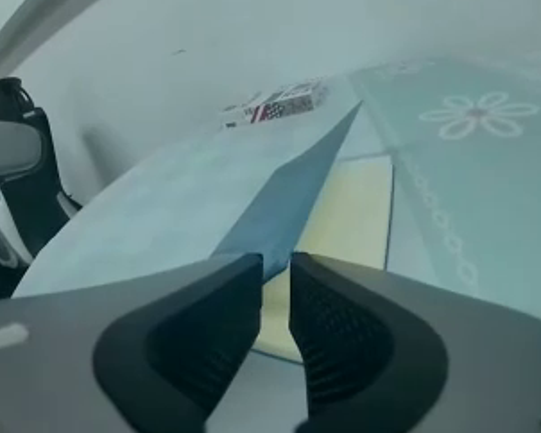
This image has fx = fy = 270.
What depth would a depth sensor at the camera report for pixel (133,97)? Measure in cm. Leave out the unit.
100.7
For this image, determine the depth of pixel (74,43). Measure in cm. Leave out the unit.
92.1
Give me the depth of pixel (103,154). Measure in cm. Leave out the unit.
127.6
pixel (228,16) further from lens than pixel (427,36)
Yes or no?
Yes
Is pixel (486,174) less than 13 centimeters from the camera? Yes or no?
No
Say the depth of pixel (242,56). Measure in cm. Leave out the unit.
78.4
